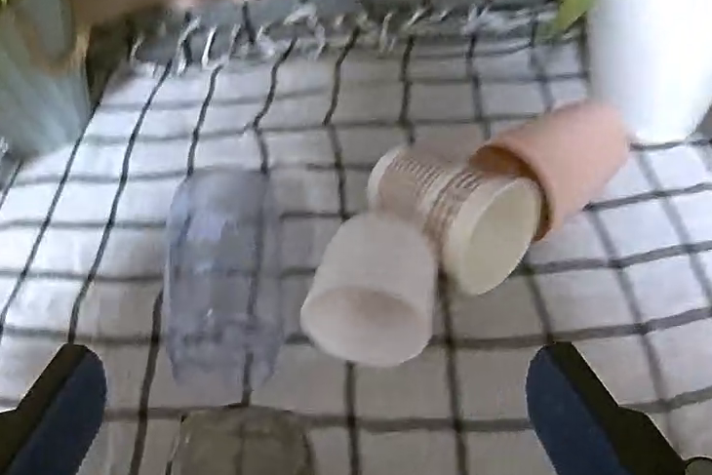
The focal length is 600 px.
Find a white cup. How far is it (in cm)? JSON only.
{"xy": [372, 287], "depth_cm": 28.6}
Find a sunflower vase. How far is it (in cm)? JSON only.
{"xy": [34, 83], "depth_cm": 46.7}
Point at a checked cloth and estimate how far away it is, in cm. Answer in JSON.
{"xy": [647, 347], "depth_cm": 29.9}
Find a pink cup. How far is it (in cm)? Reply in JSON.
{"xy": [559, 160], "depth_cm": 33.6}
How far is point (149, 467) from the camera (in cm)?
29.1
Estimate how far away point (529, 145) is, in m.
0.339
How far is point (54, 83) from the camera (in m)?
0.482
